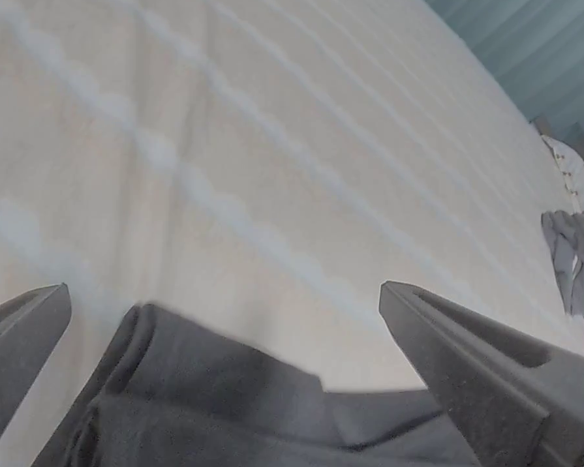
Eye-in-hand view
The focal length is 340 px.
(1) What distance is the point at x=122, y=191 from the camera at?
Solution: The depth is 5.7 in.
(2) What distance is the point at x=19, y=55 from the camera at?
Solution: The depth is 4.7 in.
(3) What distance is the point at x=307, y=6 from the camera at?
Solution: The depth is 13.2 in.
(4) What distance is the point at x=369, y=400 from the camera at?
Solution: The depth is 8.0 in.
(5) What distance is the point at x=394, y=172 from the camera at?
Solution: The depth is 12.2 in.
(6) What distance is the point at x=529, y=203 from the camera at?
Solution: The depth is 24.6 in.
